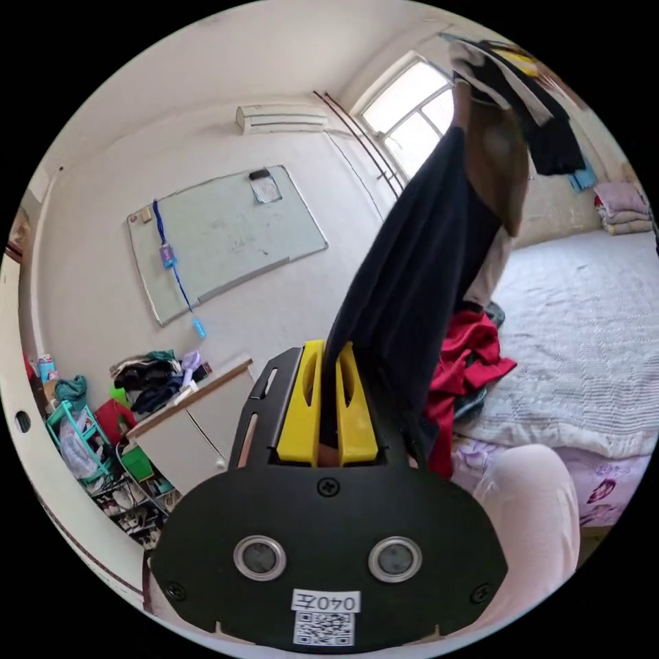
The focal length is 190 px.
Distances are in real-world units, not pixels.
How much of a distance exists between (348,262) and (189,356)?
1.33m

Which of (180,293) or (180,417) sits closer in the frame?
(180,417)

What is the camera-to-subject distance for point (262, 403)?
7.6cm

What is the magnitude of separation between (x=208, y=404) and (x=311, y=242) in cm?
129.4

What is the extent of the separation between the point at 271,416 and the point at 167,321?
1297 millimetres

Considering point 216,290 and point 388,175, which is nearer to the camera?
point 216,290

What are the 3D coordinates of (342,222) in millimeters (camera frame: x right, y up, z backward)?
(76, 1008, -1562)

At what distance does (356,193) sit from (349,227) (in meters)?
0.50

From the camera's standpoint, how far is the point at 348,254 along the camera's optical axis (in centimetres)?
155.1

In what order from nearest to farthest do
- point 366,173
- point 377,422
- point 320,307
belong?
point 377,422, point 320,307, point 366,173

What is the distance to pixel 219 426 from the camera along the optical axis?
2.095ft

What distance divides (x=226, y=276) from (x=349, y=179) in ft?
5.34

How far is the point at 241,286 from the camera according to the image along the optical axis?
114.7cm

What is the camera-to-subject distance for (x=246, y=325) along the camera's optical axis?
114.6 centimetres

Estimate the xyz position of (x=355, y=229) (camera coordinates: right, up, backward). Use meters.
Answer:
(0.191, 0.961, -1.614)

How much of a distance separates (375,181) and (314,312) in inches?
70.65

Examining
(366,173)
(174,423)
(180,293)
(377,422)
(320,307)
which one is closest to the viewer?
(377,422)

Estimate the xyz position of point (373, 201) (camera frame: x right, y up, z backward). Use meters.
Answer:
(0.424, 1.430, -1.766)

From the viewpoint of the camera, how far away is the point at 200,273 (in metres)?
1.02

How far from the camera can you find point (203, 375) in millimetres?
858

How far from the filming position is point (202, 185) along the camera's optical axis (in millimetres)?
1023

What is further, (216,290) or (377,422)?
(216,290)

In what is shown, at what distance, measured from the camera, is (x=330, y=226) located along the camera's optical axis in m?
1.50
